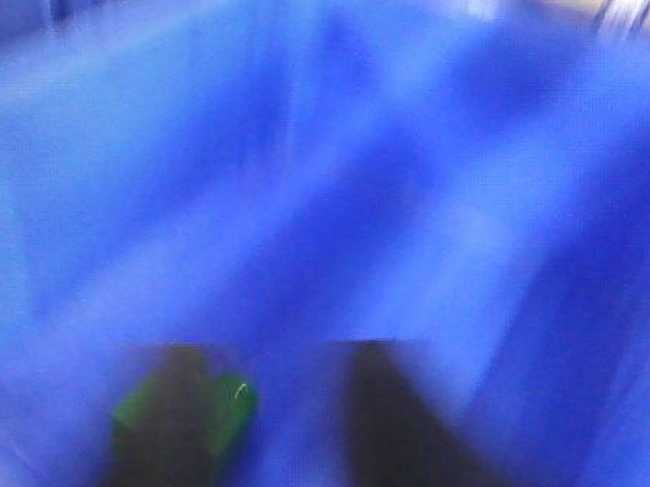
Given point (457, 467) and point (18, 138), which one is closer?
point (457, 467)

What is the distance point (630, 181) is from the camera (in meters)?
0.466

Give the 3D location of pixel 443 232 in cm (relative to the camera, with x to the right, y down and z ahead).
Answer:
(8.3, -0.8, 52.0)

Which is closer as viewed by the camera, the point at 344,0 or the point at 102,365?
the point at 102,365

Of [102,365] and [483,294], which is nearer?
[102,365]

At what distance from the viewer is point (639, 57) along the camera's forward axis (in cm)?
42.8

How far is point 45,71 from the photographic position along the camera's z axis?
330 mm

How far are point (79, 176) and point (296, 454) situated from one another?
0.182 m

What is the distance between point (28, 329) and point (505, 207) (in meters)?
0.323

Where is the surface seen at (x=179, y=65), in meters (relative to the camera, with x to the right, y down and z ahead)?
(-0.084, -0.102, 0.405)

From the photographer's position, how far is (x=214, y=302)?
44.2 cm

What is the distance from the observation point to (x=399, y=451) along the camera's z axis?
9.0cm

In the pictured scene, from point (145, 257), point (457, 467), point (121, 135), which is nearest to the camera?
point (457, 467)

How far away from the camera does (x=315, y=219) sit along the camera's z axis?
506 mm

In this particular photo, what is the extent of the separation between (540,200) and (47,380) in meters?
0.333

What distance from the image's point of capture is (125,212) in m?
0.411

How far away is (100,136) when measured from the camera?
0.367m

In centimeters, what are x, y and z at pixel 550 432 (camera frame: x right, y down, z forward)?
(12.1, 10.2, 41.1)

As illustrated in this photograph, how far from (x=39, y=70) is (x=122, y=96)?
0.051 meters

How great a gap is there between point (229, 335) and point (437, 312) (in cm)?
13.8

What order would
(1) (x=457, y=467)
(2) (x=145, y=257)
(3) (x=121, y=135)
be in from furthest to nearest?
(2) (x=145, y=257) → (3) (x=121, y=135) → (1) (x=457, y=467)

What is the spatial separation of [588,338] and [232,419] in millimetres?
235

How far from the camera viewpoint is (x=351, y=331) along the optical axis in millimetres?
450
